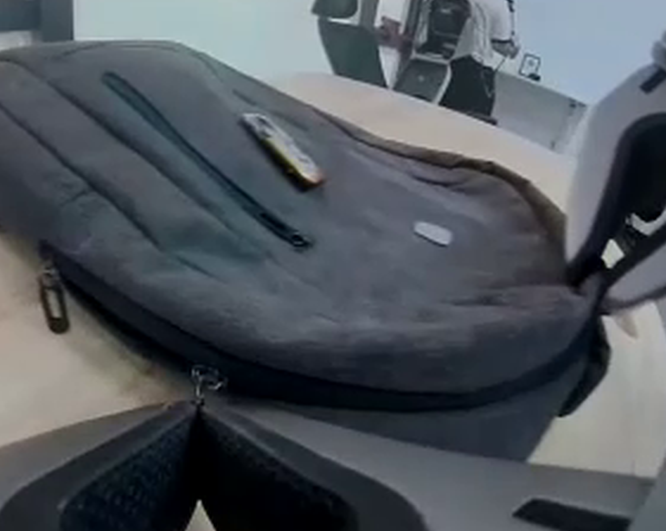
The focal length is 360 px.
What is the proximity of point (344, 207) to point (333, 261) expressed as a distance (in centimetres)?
5.9

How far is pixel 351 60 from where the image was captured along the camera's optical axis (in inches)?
51.71

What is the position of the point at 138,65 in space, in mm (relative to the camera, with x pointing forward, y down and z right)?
(193, -137, -121)

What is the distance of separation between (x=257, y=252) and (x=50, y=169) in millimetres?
102

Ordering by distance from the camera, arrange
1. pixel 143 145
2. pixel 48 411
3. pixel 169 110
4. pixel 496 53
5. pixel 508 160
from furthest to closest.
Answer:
pixel 496 53 → pixel 508 160 → pixel 169 110 → pixel 143 145 → pixel 48 411

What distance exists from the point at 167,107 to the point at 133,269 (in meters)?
0.13

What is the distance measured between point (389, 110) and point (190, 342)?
2.355 feet

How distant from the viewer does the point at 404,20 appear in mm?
2063

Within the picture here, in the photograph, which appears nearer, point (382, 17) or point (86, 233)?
point (86, 233)

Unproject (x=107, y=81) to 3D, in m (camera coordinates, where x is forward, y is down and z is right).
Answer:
(0.167, -0.112, -0.127)

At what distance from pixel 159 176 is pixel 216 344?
0.09 meters

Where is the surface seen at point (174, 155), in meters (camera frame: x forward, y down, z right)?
(0.168, -0.058, -0.080)

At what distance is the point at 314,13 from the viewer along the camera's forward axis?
1247mm

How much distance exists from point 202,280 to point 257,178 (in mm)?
100

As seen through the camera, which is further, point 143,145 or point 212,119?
point 212,119

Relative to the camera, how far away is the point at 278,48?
45.75 inches

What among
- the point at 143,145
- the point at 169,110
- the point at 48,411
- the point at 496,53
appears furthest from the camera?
the point at 496,53

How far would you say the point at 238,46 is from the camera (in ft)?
3.26

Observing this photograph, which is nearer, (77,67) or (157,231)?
(157,231)

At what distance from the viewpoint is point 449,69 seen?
178.4 centimetres

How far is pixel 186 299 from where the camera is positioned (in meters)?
0.11

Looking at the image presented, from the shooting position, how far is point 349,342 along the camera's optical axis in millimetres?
109

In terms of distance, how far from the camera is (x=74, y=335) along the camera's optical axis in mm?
133
